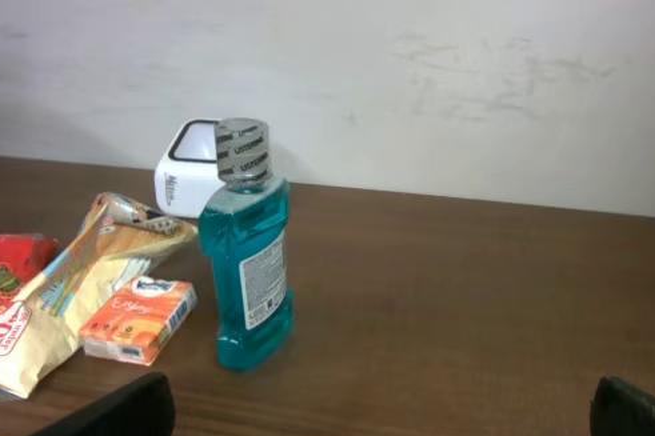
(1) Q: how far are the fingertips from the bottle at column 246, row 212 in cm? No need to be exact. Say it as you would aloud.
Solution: Nineteen centimetres.
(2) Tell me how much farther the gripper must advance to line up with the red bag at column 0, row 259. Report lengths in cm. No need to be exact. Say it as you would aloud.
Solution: Twenty-two centimetres.
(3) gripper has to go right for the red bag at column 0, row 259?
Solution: No.
